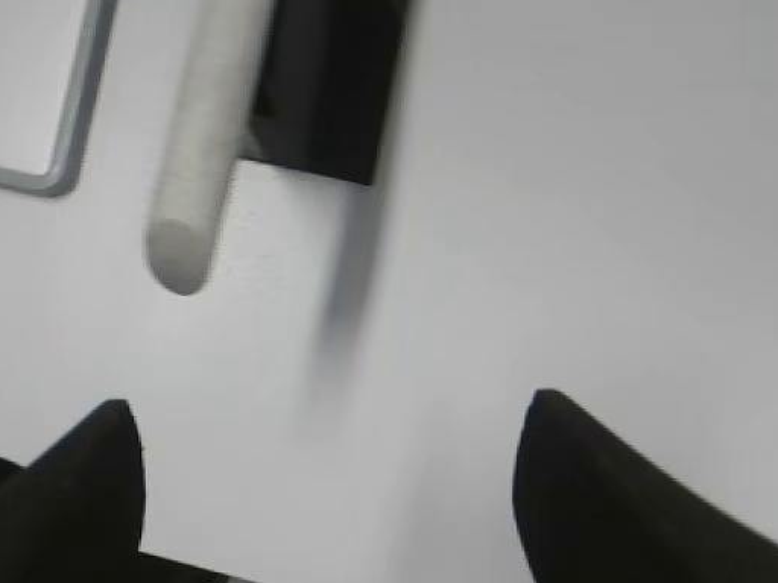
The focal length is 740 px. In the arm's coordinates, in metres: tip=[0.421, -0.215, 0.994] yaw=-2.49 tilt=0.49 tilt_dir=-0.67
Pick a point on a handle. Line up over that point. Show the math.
Handle: pixel (207, 132)
Going straight down, the gripper lands at: (385, 378)
Offset right in the image: about -0.019 m
Offset up in the image: about 0.054 m
Image right, in the arm's axes = (cos(yaw), sin(yaw)) = (cos(-2.49), sin(-2.49)) = (-0.795, -0.606)
Image up, in the arm's axes = (-sin(yaw), cos(yaw)) = (0.606, -0.795)
Move = offset right * image right + offset up * image up = -0.019 * (-0.795, -0.606) + 0.054 * (0.606, -0.795) = (0.048, -0.031) m
Goal = tip + move = (0.421, -0.215) + (0.048, -0.031) = (0.469, -0.246) m
Distance to move = sqrt(0.048^2 + (-0.031)^2) = 0.057 m
Lined up to begin with (within 0.02 m)? 0.057 >= 0.02, so no
